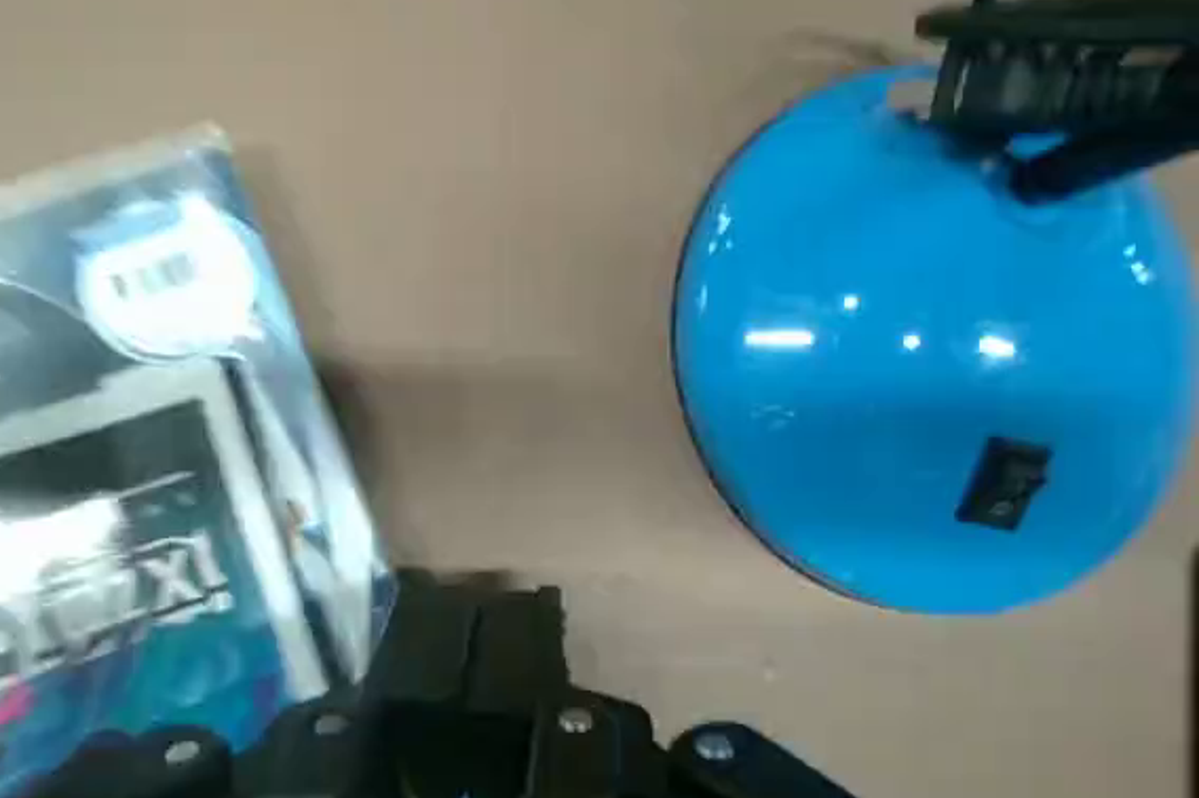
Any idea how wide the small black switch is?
My estimate is 1.5 centimeters.
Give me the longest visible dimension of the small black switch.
I'd put the small black switch at 2.1 centimeters.
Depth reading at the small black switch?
18.5 centimeters from the camera.
